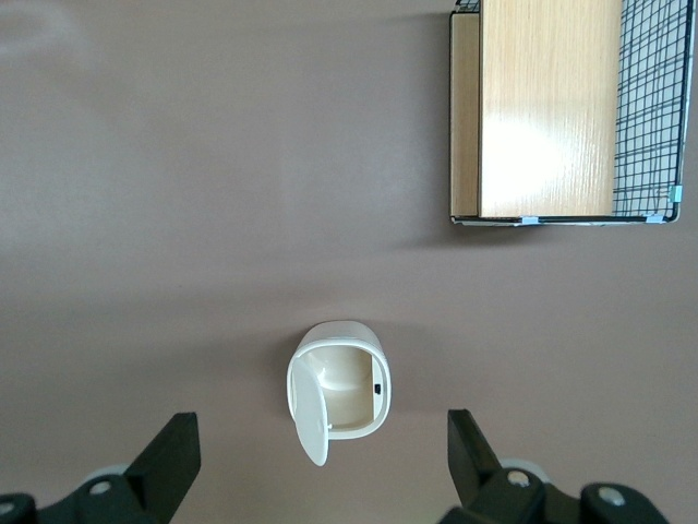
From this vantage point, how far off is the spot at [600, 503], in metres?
Seen from the camera, the spot at [600, 503] lies at a depth of 0.086 m.
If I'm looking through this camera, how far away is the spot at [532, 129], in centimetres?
Measured from the camera, the spot at [532, 129] is 48.2 cm away.
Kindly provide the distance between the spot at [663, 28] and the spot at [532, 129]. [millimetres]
The spot at [532, 129] lies at a distance from the spot at [663, 28] of about 146 mm.
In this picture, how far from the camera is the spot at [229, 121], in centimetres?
The camera is separated from the spot at [229, 121] by 63.2 cm.
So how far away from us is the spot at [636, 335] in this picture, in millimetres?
From the viewpoint of this photo, the spot at [636, 335] is 670 mm away.
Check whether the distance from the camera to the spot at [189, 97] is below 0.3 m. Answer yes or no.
No
